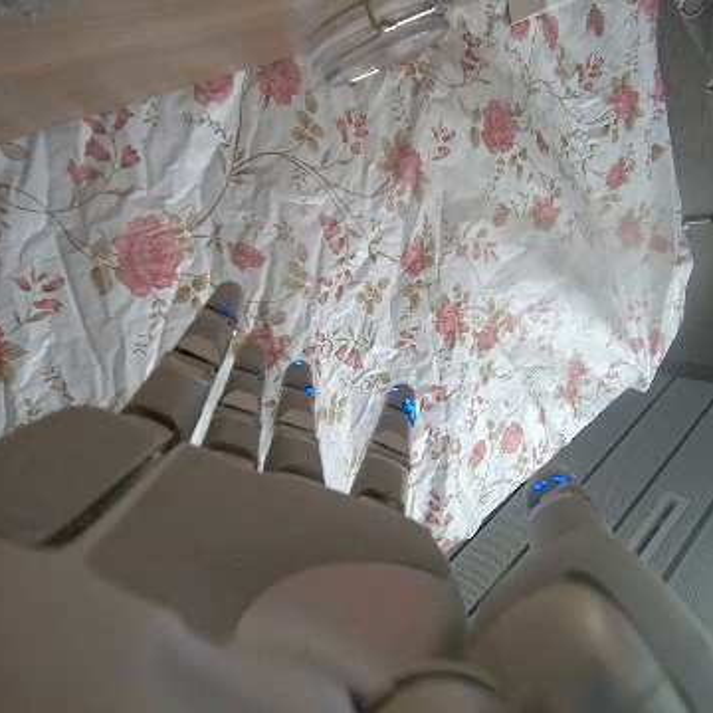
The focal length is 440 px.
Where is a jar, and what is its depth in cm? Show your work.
Location: (365, 36)
Edges: (305, 42), (432, 42)
Span in pixels = 432 − 305 = 127 px
Physical span ≈ 6.2 cm
Depth = focal length × physical span ÷ span in pixels = 440 × 6.2 ÷ 127 = 21.5 cm
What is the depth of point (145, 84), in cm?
43.1
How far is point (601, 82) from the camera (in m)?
0.854
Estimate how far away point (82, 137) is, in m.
0.463
